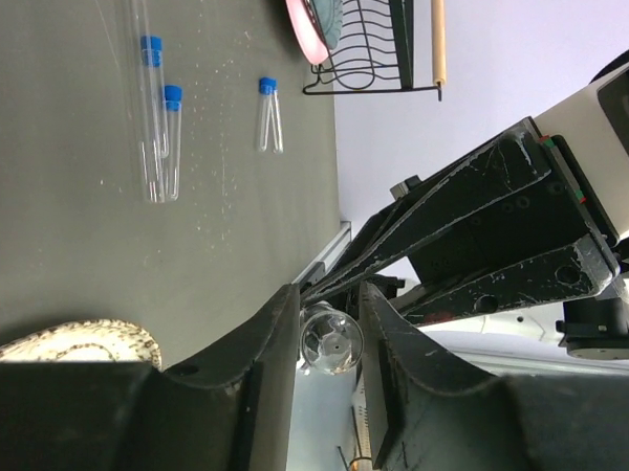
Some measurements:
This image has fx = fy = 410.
how far away is point x=204, y=355 from point x=165, y=9
In inches, please. Roughly is fine.
=> 12
What's the distance from my viewpoint to point x=46, y=147 (inches)? Roughly is fine.
=> 9
I need the actual distance from point x=548, y=105 to point x=482, y=111, not the on-screen one. In inches, please. Roughly is fine.
=> 4
